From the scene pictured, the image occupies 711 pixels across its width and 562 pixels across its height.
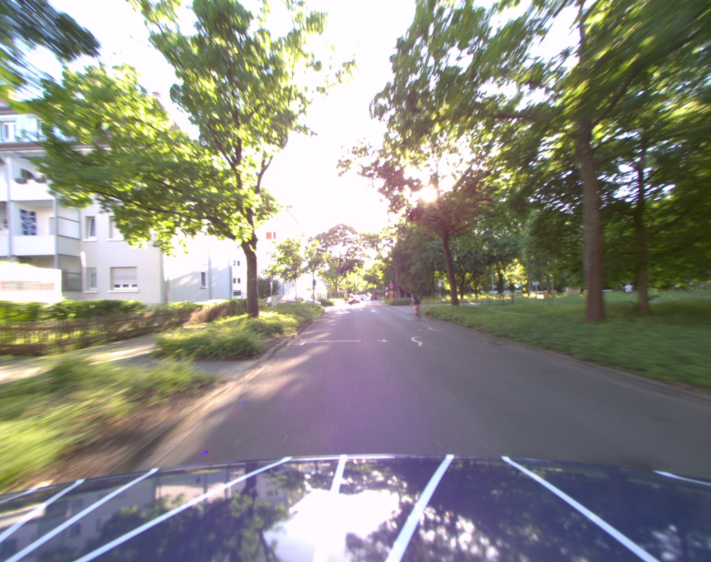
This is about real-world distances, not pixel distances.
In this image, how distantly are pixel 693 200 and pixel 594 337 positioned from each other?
8476 mm

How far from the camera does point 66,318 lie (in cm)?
827

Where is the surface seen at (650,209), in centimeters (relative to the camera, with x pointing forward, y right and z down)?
(1489, 1321, -318)

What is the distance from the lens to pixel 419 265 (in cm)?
4517

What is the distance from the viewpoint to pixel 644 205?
13174mm

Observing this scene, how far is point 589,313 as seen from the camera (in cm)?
850

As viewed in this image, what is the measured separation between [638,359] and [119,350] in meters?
12.7

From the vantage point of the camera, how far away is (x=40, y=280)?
11109mm

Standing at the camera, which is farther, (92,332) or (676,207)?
(676,207)

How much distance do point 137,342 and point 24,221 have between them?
14.7m

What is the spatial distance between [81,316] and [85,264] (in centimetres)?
1260

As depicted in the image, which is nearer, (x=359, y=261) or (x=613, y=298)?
(x=613, y=298)

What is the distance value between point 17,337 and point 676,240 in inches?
833

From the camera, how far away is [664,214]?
12.3m

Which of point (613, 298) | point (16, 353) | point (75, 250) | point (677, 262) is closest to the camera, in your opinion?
point (16, 353)

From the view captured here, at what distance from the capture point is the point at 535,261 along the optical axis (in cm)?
2407

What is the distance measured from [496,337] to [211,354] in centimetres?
892

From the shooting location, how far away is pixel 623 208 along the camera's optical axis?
12820 millimetres

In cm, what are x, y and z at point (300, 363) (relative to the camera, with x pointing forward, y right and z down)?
(780, -142, 210)

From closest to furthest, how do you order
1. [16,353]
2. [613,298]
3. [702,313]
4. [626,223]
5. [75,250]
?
[16,353], [702,313], [626,223], [75,250], [613,298]

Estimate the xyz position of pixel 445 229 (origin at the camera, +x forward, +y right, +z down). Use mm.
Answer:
(17772, 4869, -2778)

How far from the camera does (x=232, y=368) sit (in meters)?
7.23
